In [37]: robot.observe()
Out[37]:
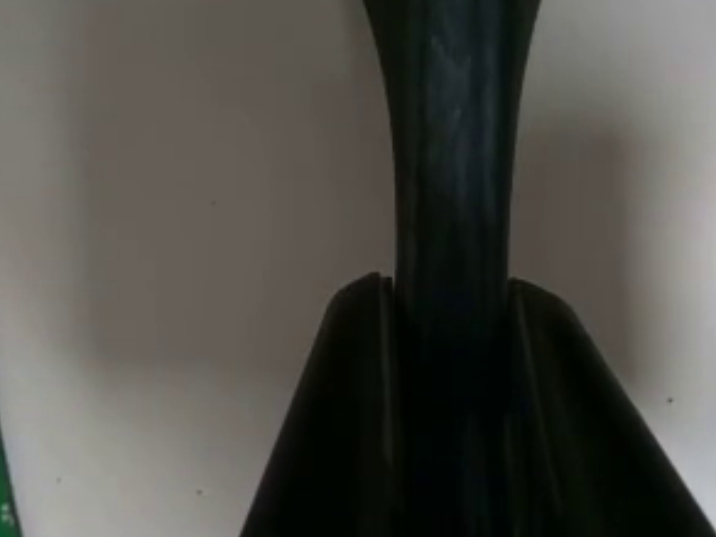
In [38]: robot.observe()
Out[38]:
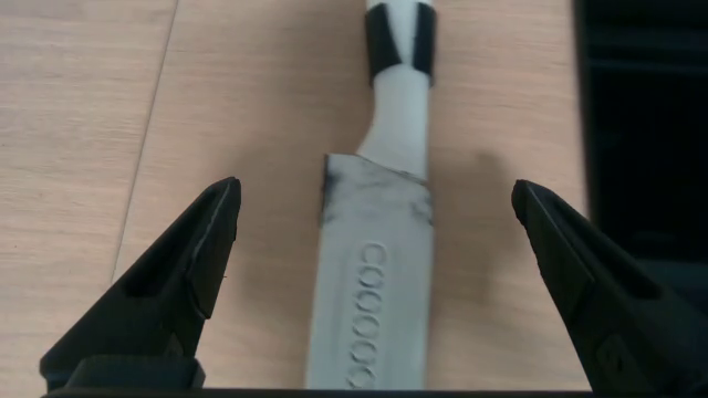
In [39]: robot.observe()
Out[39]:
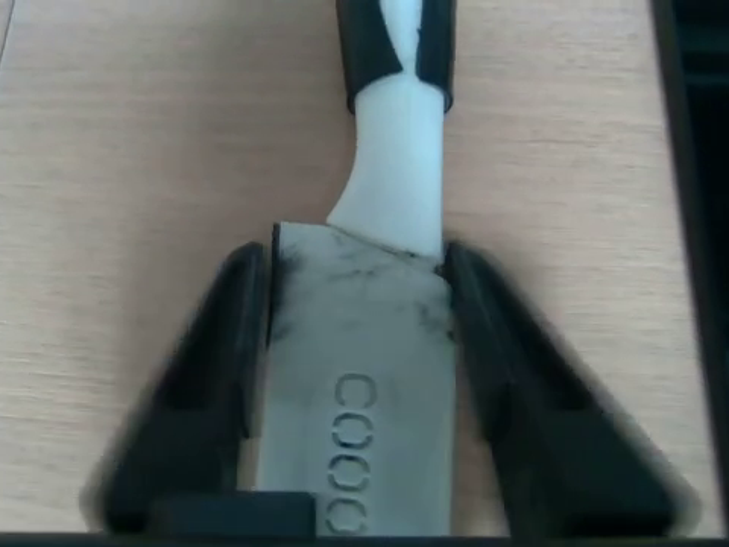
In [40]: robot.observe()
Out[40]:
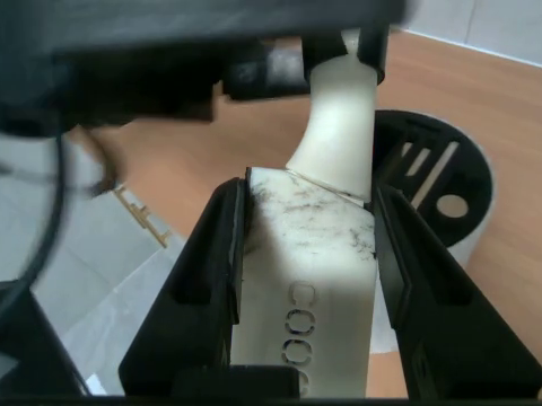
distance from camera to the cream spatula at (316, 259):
12.1 centimeters.
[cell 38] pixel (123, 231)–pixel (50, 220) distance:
3.7 centimeters.
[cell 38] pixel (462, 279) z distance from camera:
16.3 centimeters.
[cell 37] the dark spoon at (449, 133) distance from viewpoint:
10.7 centimeters.
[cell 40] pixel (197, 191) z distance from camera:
59.1 centimeters.
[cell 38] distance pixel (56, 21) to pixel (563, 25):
28.2 centimeters.
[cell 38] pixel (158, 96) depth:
19.1 centimeters.
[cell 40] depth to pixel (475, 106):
59.0 centimeters.
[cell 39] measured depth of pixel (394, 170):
12.3 centimeters.
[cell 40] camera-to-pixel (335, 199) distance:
12.6 centimeters.
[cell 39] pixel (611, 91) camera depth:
15.4 centimeters.
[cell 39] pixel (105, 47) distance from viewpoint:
15.2 centimeters.
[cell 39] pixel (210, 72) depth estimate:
15.3 centimeters.
